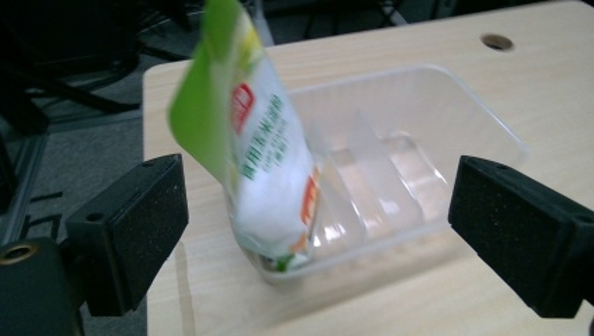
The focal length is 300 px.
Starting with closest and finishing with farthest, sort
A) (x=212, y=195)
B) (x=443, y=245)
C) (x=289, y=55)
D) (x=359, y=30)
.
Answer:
(x=443, y=245), (x=212, y=195), (x=289, y=55), (x=359, y=30)

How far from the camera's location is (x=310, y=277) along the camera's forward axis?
266mm

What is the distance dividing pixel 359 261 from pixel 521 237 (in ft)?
0.707

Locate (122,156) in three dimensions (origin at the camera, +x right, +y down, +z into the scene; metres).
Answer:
(-0.638, -0.042, 1.113)

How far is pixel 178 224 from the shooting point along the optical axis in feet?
0.294

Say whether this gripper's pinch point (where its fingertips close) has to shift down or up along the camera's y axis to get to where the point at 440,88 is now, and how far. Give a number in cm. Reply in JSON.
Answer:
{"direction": "up", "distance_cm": 8.5}

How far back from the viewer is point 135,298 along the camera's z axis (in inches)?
2.69

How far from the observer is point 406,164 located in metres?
0.340

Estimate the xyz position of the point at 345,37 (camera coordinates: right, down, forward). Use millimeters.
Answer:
(81, -211, 489)

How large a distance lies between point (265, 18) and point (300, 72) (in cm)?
136.8

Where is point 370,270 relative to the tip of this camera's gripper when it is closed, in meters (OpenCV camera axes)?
(0.056, 0.086, 0.158)

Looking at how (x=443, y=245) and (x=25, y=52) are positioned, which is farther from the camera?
(x=25, y=52)

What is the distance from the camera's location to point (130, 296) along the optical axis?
0.219ft

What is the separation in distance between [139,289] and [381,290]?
234 millimetres

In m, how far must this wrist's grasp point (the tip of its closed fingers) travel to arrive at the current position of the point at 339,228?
0.186

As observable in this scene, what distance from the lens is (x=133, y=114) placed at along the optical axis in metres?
1.239

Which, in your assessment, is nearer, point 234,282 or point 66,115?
point 234,282

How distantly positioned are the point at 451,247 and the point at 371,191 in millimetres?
91

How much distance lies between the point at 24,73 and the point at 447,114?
134.4 centimetres

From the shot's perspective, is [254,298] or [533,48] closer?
[254,298]

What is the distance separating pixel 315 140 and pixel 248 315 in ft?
0.544

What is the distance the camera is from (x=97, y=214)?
2.45 inches

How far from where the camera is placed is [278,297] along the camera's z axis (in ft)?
0.840

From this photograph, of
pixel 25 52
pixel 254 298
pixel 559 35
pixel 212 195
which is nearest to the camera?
pixel 254 298

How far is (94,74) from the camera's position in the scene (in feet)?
4.394

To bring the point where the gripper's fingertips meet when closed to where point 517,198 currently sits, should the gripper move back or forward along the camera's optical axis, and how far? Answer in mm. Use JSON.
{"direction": "back", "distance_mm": 41}

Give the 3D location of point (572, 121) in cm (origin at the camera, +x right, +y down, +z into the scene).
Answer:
(35.1, -5.9, 38.2)
